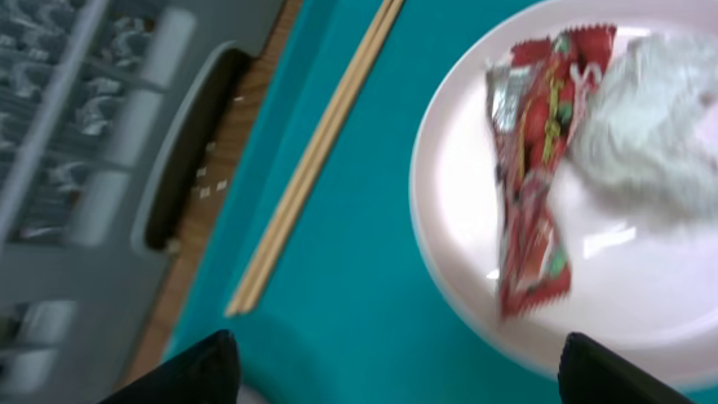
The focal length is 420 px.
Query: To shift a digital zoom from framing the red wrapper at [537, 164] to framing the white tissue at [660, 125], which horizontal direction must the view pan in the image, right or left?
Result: right
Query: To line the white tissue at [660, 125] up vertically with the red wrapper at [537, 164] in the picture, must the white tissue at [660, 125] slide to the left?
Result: yes
